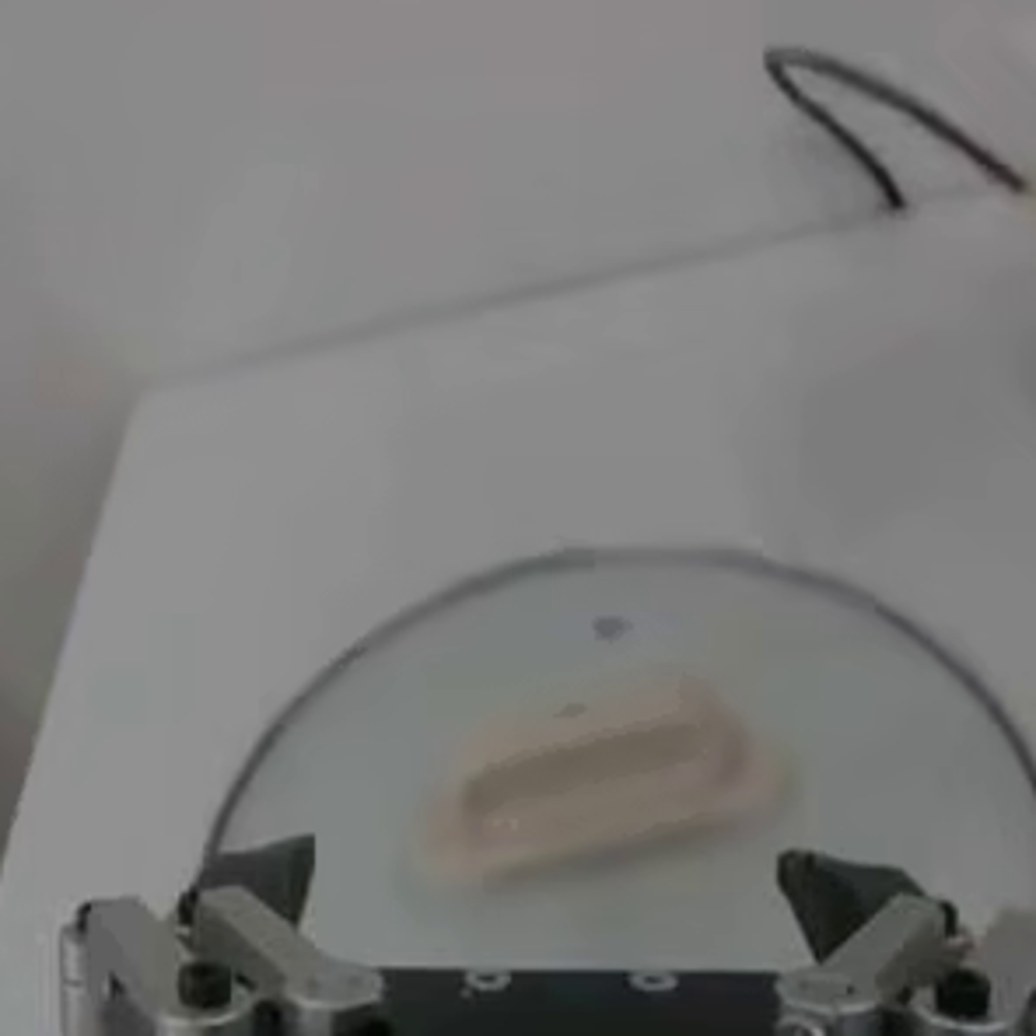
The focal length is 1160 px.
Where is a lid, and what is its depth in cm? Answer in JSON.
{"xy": [659, 715], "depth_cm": 34.9}
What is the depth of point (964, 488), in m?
0.478
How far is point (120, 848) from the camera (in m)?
0.422
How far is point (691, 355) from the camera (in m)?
0.586
